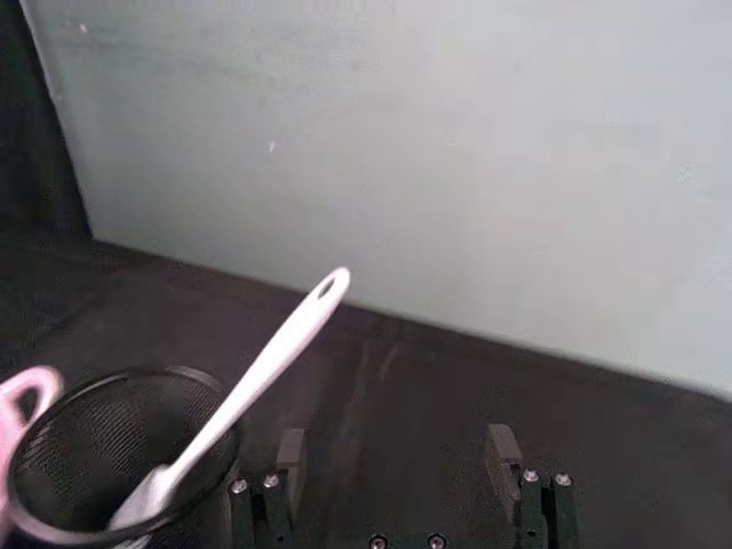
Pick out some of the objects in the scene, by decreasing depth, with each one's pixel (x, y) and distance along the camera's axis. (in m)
- pink plastic handle: [48, 383], 0.245 m
- black mesh cup: [74, 467], 0.208 m
- white spatula: [157, 490], 0.196 m

